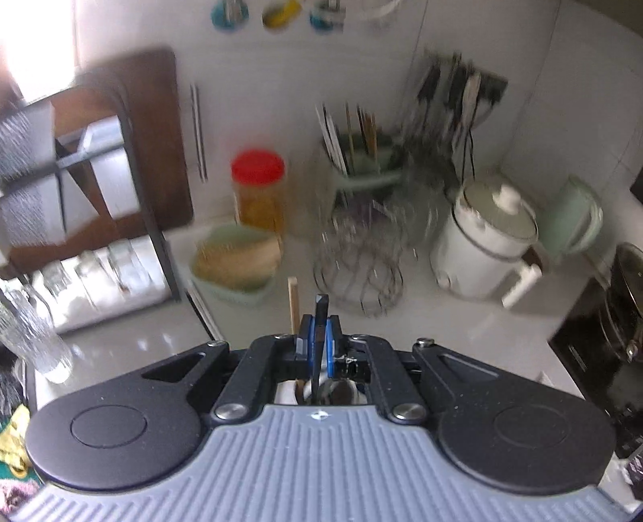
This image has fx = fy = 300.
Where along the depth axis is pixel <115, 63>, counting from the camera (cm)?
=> about 28.8 cm
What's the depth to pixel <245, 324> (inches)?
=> about 18.7 in
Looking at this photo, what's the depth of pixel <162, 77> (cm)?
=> about 34.1 cm
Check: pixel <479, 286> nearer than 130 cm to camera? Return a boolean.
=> true
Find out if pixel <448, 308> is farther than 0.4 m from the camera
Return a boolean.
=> true
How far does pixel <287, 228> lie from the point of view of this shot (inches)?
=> about 24.4 in
